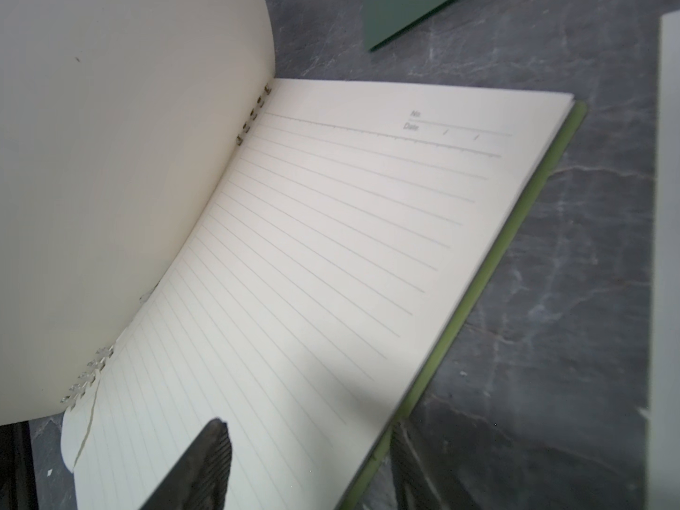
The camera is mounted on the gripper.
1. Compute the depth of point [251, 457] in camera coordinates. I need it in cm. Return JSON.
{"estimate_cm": 12.5}
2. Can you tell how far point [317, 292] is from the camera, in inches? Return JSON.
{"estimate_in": 5.3}
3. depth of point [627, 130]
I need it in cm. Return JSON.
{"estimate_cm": 10.2}
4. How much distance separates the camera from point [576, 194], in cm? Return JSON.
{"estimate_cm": 10.3}
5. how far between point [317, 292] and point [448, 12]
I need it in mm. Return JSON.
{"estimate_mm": 140}
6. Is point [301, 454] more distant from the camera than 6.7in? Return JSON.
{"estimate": false}
